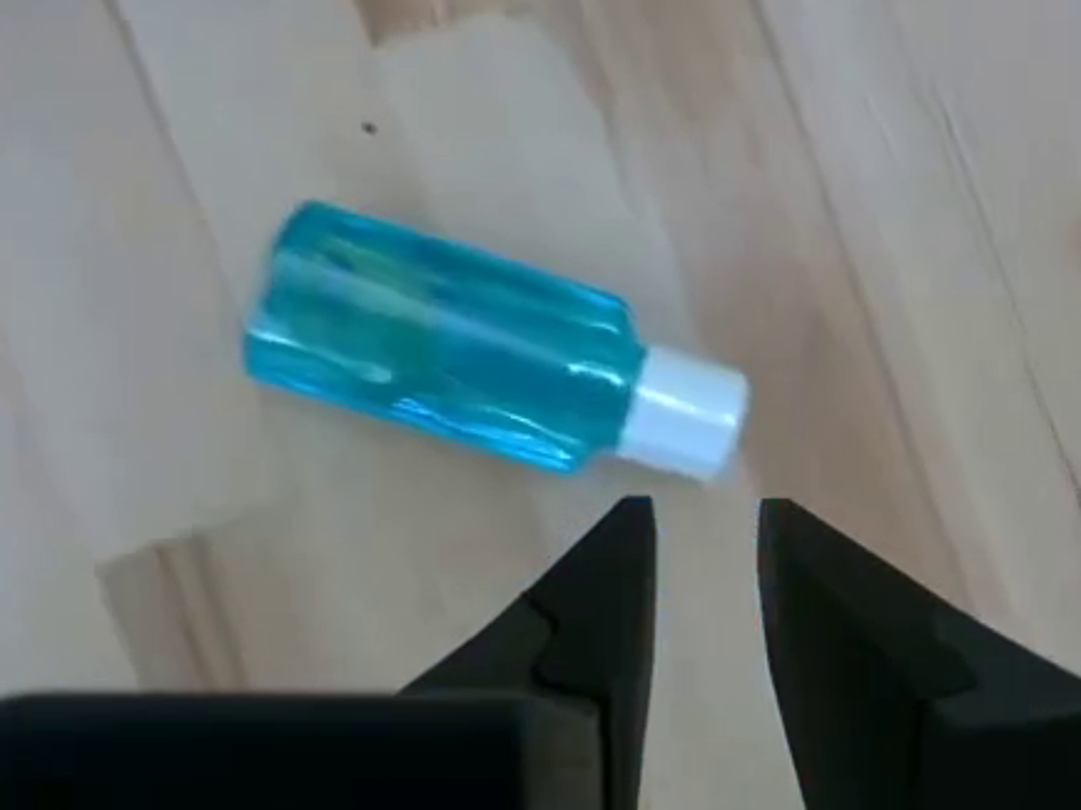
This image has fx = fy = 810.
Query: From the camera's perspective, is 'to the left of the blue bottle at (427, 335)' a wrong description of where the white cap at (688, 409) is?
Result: yes
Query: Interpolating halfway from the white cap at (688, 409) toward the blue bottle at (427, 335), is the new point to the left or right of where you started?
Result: left
